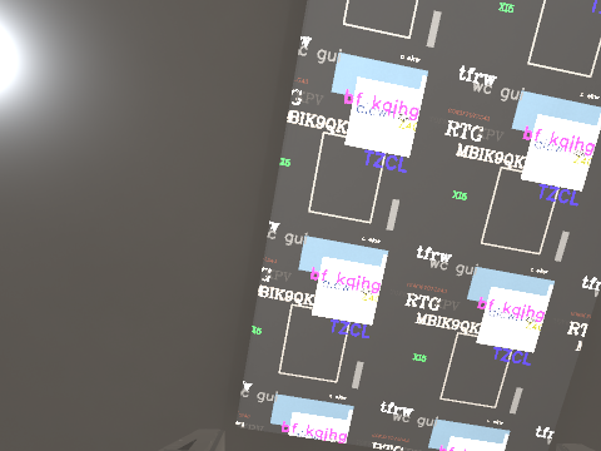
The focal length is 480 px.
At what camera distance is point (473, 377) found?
0.678 feet

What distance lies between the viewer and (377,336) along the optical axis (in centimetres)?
20.5

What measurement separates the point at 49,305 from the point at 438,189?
0.17m

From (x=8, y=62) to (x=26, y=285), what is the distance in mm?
92

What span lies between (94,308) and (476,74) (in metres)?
0.19

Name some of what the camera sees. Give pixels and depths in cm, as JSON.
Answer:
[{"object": "book", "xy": [448, 214], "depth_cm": 19.2}]

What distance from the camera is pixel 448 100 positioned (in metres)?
0.18

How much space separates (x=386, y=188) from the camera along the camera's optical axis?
19.1cm

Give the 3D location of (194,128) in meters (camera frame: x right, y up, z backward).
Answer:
(-0.043, 0.040, -0.202)

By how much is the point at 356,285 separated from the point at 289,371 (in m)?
0.05

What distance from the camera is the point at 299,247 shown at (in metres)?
0.20

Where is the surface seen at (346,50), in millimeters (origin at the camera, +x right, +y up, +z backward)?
(17, 66, -181)

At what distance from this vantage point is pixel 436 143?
18.7 cm

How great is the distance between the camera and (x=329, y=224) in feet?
0.64

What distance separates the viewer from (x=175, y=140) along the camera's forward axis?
20.3 centimetres
